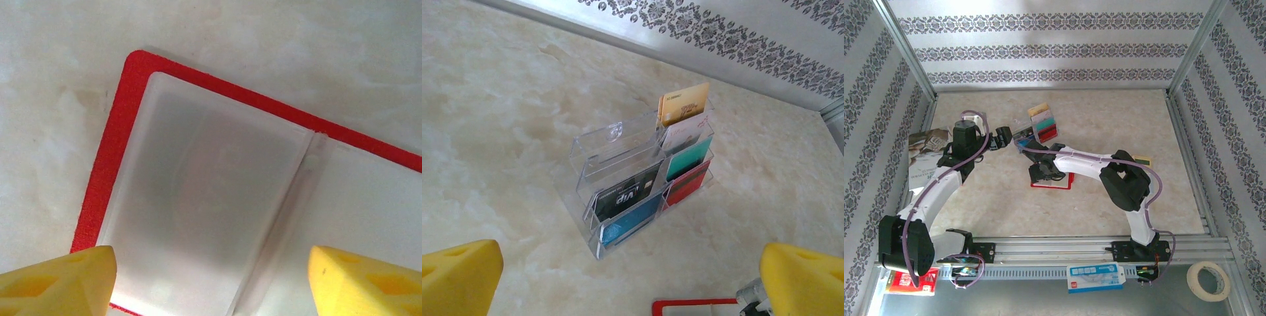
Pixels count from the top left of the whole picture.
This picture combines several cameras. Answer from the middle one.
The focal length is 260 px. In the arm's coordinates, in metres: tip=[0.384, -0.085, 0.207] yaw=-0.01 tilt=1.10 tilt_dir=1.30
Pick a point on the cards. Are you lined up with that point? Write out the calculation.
Cards: at (687, 155)
Spot straight below the gripper: (535, 297)
Offset right in the image ≈ 0.134 m
Offset up in the image ≈ 0.155 m
Image right, in the arm's axes = (cos(yaw), sin(yaw)) = (cos(-0.01), sin(-0.01)) = (1.000, -0.010)
Image up, in the arm's axes = (-sin(yaw), cos(yaw)) = (0.010, 1.000)
Move = offset right × image right + offset up × image up = 0.134 × (1.000, -0.010) + 0.155 × (0.010, 1.000) = (0.136, 0.154) m
New position = tip + move = (0.384, -0.085) + (0.136, 0.154) = (0.520, 0.069) m
Length of the move = √(0.136² + 0.154²) = 0.205 m
Lined up (within 0.02 m)? 0.205 ≥ 0.02, so no
